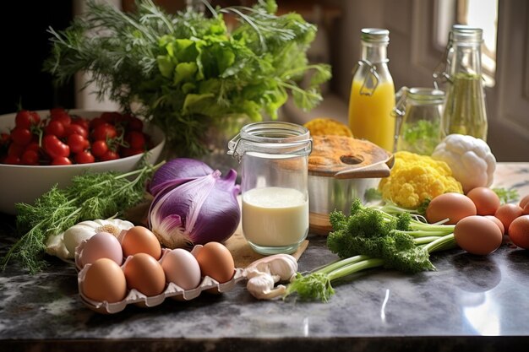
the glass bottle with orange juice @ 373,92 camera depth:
1.80m
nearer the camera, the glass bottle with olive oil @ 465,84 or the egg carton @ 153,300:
the egg carton
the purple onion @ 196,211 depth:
1.53m
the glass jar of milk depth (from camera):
1.53m
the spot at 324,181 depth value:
1.59m
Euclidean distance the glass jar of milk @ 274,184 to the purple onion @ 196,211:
0.11m
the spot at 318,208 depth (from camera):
1.61m
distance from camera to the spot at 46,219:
1.52m
